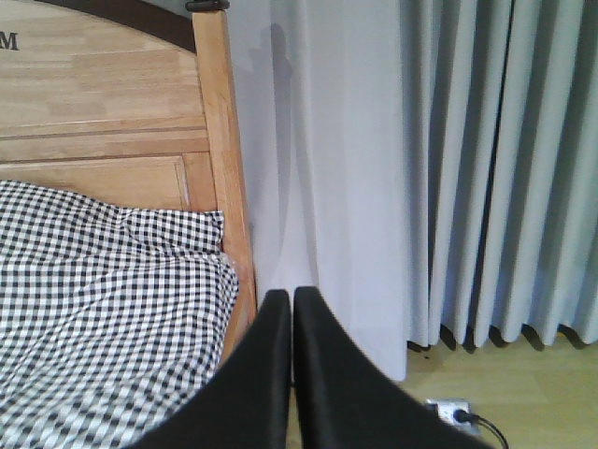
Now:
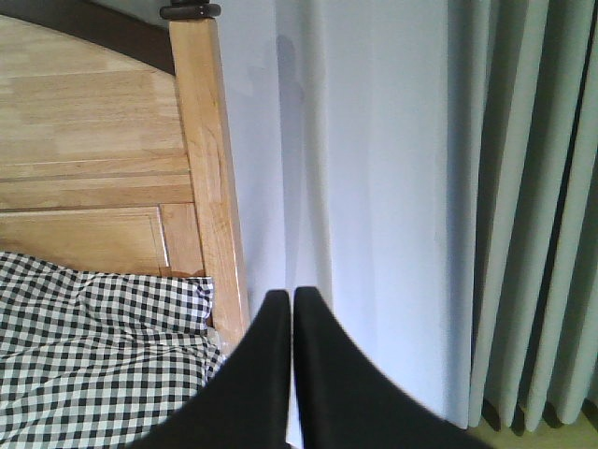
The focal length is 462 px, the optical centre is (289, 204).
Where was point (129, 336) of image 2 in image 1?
[161, 252]
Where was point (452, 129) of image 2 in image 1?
[408, 98]
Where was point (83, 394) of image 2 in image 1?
[134, 281]
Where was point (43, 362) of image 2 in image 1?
[102, 262]
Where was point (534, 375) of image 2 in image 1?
[480, 300]
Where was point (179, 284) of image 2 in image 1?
[198, 216]
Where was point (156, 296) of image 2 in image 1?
[180, 225]
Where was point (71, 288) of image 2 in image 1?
[115, 218]
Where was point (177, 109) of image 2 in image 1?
[197, 79]
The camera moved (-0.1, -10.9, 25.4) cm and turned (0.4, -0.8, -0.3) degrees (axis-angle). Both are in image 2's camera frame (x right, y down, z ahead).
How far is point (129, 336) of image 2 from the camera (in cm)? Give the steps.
Same point in image 1: (161, 252)
Lens distortion: small
Without the rotation = (161, 252) rotated by (-0.4, 0.8, 0.3) degrees = (168, 254)
Parallax in y = 254 − 336 = -82 px
Pixels from centre = 254 − 204 = 50 px
Depth = (focal length × move down − pixels from centre × move ahead) ÷ parallax = (462 × (-10.9) − 50 × 25.4) ÷ (-82) = (-5035.8 − 1270) ÷ (-82) = -6305.8 ÷ (-82) = 76.9 cm
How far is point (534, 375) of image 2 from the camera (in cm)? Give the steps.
Same point in image 1: (480, 300)
Lens distortion: small
Without the rotation = (480, 300) rotated by (-0.4, 0.8, 0.3) degrees = (487, 305)
Parallax in y = 305 − 375 = -70 px
Pixels from centre = 305 − 204 = 101 px
Depth = (focal length × move down − pixels from centre × move ahead) ÷ parallax = (462 × (-10.9) − 101 × 25.4) ÷ (-70) = (-5035.8 − 2565.4) ÷ (-70) = -7601.2 ÷ (-70) = 108.6 cm
